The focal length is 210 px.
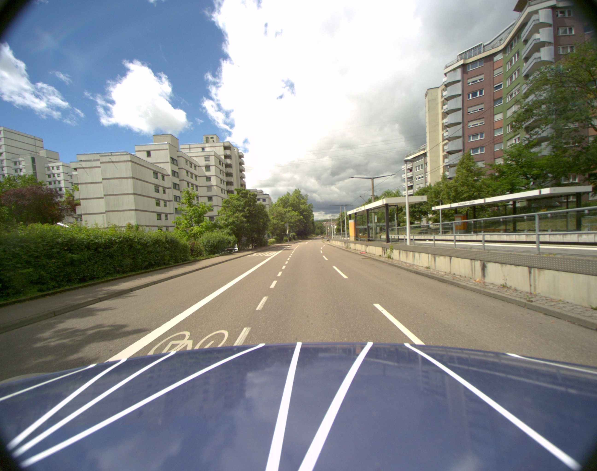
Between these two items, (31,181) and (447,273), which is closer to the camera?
(447,273)

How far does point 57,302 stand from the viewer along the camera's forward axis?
5898mm

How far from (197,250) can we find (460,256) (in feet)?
51.1

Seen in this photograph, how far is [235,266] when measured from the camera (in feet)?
42.5

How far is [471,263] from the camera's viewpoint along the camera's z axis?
603 cm

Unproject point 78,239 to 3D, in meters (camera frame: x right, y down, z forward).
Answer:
(-7.69, 0.05, 7.29)

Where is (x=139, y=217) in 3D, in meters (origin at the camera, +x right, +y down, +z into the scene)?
(-28.04, -3.51, 36.72)

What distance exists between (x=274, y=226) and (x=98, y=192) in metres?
32.1

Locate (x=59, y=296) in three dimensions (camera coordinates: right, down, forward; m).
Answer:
(-7.27, 1.77, 6.36)

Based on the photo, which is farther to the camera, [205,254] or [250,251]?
[250,251]

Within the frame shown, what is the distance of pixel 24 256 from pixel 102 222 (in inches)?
1698

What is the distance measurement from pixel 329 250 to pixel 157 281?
17.2 m

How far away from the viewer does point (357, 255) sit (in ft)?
54.3

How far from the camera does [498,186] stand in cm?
2794

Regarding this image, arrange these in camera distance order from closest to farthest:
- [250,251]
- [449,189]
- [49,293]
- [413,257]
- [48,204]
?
[49,293] < [413,257] < [250,251] < [449,189] < [48,204]

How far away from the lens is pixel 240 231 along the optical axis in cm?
2377

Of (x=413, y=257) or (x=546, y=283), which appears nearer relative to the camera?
(x=546, y=283)

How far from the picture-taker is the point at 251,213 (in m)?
24.5

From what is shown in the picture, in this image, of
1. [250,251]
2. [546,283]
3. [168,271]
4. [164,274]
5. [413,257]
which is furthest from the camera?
[250,251]

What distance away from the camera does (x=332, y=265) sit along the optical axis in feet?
38.0

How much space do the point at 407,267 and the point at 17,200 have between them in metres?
61.0

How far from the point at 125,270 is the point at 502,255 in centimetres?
1365

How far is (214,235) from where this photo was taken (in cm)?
1934
